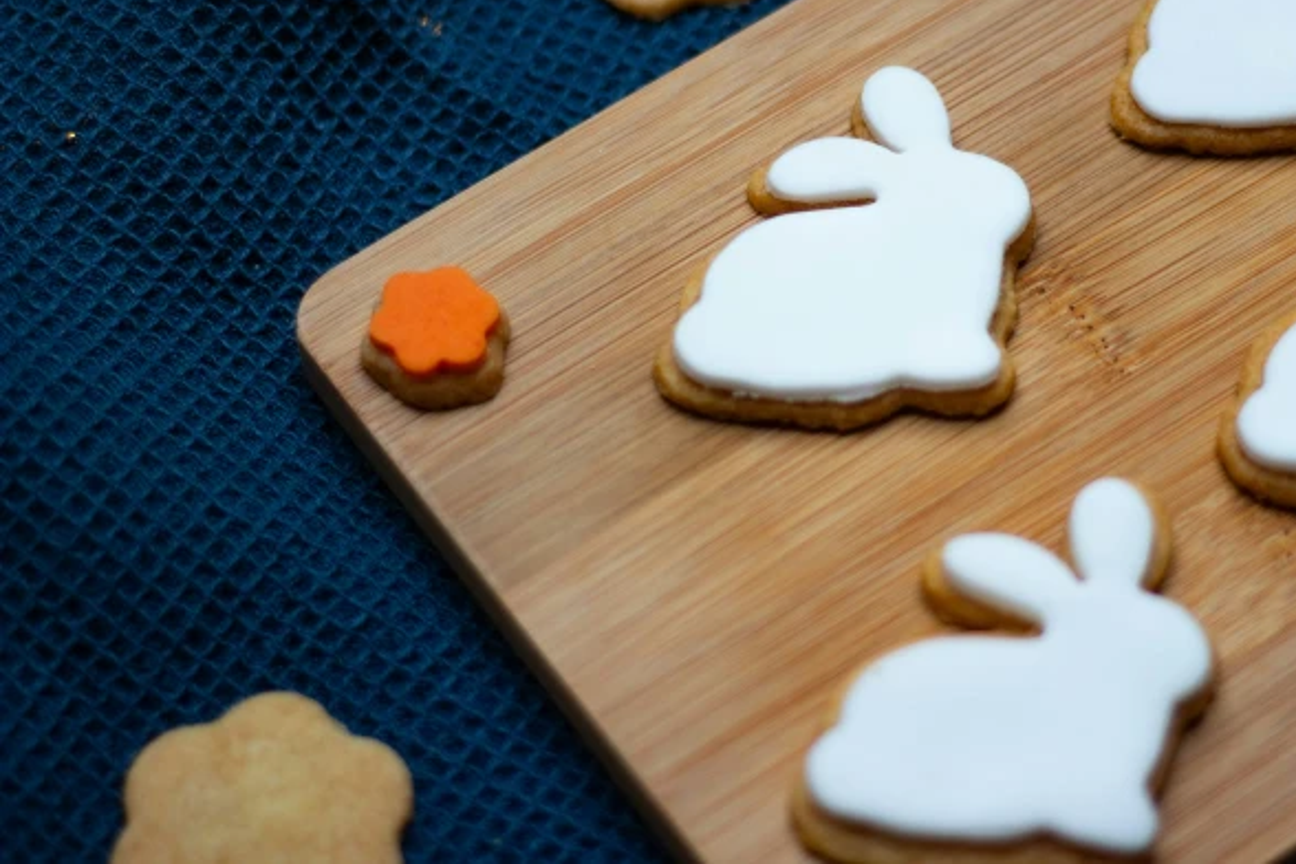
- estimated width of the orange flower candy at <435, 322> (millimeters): 21
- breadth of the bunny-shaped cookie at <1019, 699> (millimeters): 68
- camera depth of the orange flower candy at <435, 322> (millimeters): 468
